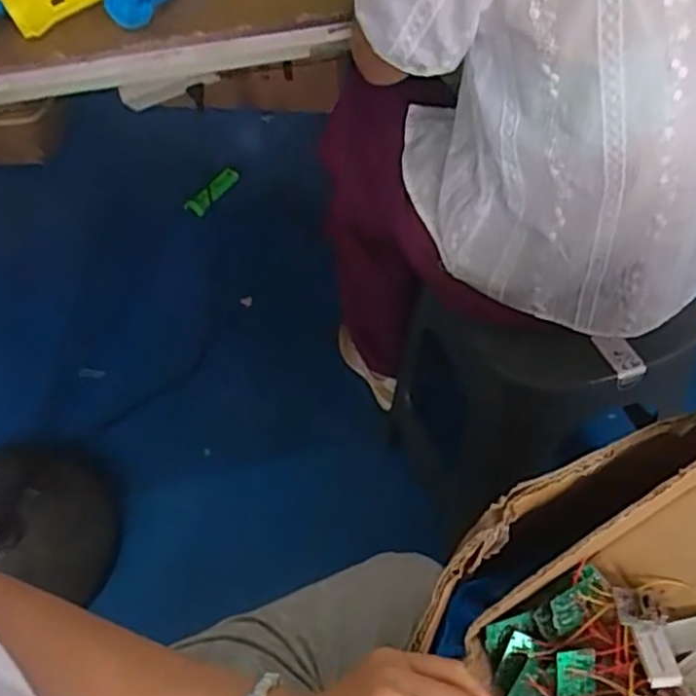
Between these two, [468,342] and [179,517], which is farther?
[179,517]

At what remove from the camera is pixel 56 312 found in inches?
87.62

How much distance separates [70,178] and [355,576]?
172.7 centimetres

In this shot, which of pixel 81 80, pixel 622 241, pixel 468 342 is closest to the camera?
pixel 622 241

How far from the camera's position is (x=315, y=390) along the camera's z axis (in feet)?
4.970

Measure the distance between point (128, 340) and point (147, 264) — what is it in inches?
9.05

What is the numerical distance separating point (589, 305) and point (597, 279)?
0.047 m

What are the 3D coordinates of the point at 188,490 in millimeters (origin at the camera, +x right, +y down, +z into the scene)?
(-308, 279, 1442)

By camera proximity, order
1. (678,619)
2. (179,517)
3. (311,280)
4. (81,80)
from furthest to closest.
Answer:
(311,280)
(179,517)
(81,80)
(678,619)

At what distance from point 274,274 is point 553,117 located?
4.794 feet

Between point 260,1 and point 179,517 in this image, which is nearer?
point 260,1

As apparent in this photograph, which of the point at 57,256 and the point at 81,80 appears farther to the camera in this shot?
the point at 57,256

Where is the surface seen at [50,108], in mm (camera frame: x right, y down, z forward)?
(-767, -614, 2012)

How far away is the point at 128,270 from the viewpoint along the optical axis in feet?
7.107

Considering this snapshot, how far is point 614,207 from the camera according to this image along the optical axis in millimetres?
686

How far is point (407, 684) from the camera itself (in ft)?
1.166

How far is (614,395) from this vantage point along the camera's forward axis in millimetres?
908

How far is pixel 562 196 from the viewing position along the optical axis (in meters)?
0.723

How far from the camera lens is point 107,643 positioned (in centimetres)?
41.5

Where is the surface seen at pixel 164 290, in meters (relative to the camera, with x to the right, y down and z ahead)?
(-0.513, -0.157, 2.141)

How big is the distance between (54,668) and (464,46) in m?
0.585

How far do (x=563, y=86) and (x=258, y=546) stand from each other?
40.38 inches

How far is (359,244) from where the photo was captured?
1.330m
